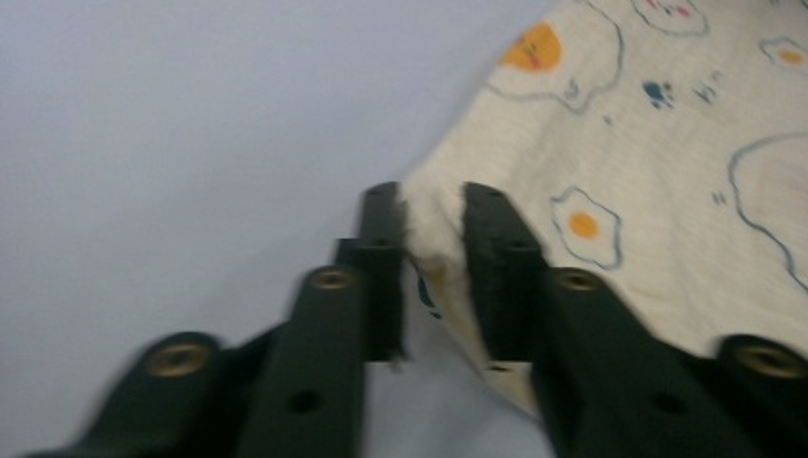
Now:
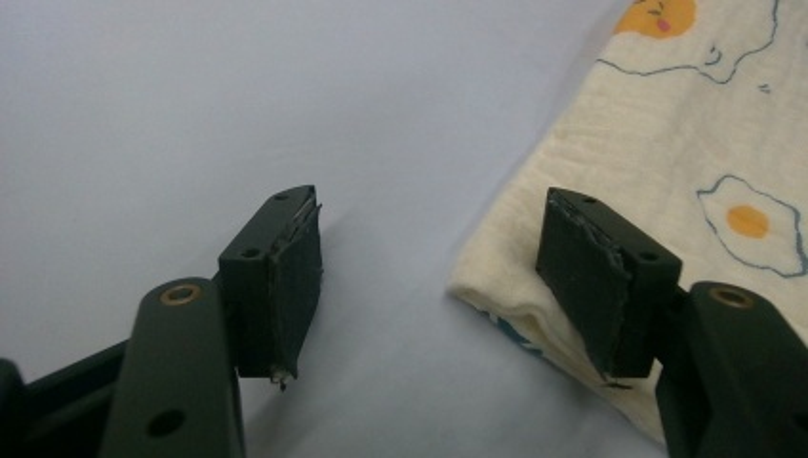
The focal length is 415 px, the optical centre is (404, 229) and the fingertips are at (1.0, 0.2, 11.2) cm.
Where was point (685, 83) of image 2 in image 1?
[549, 108]
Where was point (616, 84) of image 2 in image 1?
[498, 104]
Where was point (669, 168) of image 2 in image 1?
[532, 179]
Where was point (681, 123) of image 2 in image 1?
[544, 141]
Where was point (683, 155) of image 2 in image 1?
[543, 168]
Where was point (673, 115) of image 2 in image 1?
[539, 134]
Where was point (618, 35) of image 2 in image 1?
[501, 65]
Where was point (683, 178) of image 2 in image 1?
[541, 187]
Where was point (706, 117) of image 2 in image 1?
[563, 139]
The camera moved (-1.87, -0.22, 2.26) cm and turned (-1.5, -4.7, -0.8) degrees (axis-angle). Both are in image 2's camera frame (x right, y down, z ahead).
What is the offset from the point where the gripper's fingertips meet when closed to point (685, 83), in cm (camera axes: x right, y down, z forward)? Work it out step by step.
Same point in image 1: (549, 108)
Lens distortion: small
Without the rotation = (549, 108) rotated by (1.5, 4.7, 0.8) degrees = (592, 94)
Disparity in x = 592 − 685 = -93 px
Pixels from centre = 592 − 404 = 188 px
Depth = (focal length × move right − pixels from centre × move ahead) ÷ disparity = (415 × (-1.87) − 188 × 2.26) ÷ (-93) = (-776.05 − 424.88) ÷ (-93) = -1200.93 ÷ (-93) = 12.9 cm
Right of the camera = (x − centre x) × depth ÷ focal length = (685 − 404) × 12.9 ÷ 415 = 8.7 cm
Down from the camera = (y − centre y) × depth ÷ focal length = (83 − 229) × 12.9 ÷ 415 = -4.5 cm
From the fingertips = (right, down, depth) − fingertips = (8.7, -4.5, 12.9) − (1.0, 0.2, 11.2) = (7.7, -4.7, 1.7) cm
Between the fingers? no
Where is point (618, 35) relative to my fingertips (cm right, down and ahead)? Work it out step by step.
Same point in image 1: (501, 65)
Lens distortion: small
Without the rotation = (501, 65) rotated by (1.5, 4.7, 0.8) degrees = (541, 50)
Disparity in x = 541 − 618 = -77 px
Pixels from centre = 541 − 404 = 137 px
Depth = (focal length × move right − pixels from centre × move ahead) ÷ disparity = (415 × (-1.87) − 137 × 2.26) ÷ (-77) = (-776.05 − 309.62) ÷ (-77) = -1085.67 ÷ (-77) = 14.1 cm
Right of the camera = (x − centre x) × depth ÷ focal length = (618 − 404) × 14.1 ÷ 415 = 7.3 cm
Down from the camera = (y − centre y) × depth ÷ focal length = (35 − 229) × 14.1 ÷ 415 = -6.6 cm
From the fingertips = (right, down, depth) − fingertips = (7.3, -6.6, 14.1) − (1.0, 0.2, 11.2) = (6.3, -6.8, 2.9) cm
Between the fingers? no
